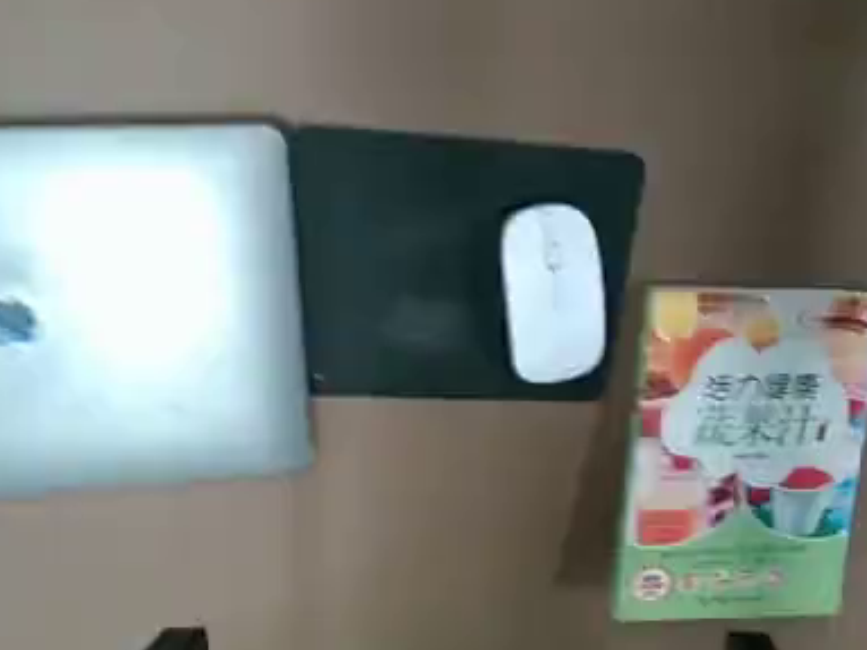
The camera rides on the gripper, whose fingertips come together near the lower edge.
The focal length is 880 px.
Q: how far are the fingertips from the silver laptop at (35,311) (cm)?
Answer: 41.6 cm from the fingertips.
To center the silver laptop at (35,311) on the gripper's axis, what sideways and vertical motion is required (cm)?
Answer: It's 26.1 cm left and 3.6 cm up in the gripper's frame.
